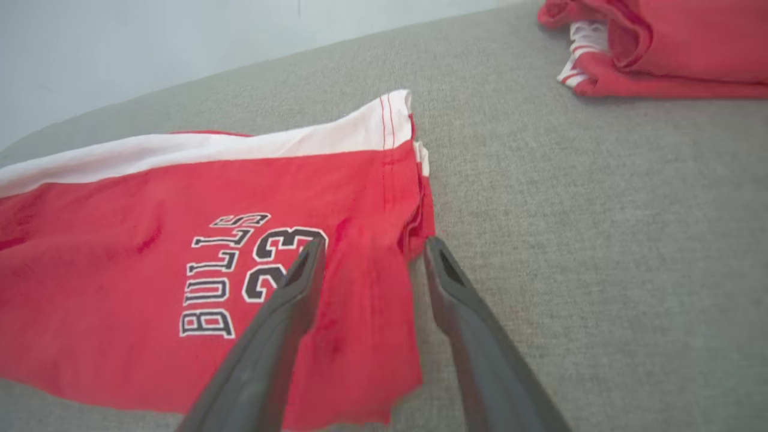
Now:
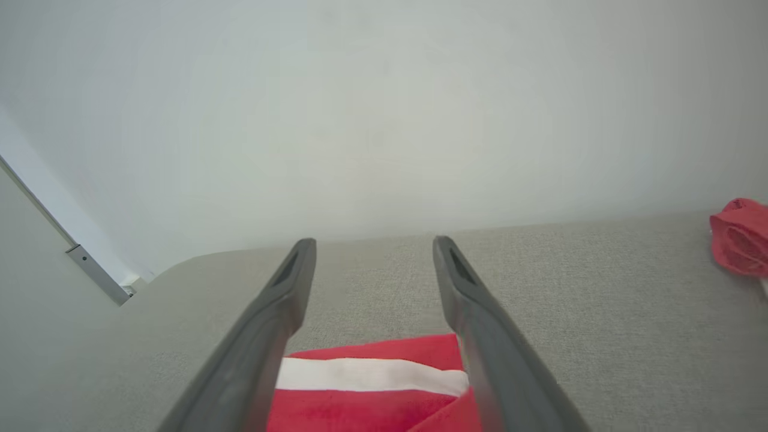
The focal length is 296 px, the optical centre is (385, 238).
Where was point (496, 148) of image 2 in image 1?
out of view
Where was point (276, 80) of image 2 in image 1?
out of view
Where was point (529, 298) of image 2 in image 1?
[350, 80]
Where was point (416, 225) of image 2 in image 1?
[280, 55]
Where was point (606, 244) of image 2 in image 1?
[444, 25]
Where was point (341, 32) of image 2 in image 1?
out of view
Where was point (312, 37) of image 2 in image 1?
out of view
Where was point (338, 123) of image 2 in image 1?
out of view
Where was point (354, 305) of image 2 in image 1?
[164, 118]
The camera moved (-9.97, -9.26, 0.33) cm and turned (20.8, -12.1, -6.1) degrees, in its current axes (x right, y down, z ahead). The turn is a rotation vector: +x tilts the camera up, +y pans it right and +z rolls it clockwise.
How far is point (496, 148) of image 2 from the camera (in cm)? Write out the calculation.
Match in image 1: out of view, so can't triangulate
Estimated depth ≈ 48.0 cm
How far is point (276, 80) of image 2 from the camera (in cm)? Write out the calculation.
Match in image 1: out of view, so can't triangulate
Estimated depth ≈ 51.7 cm
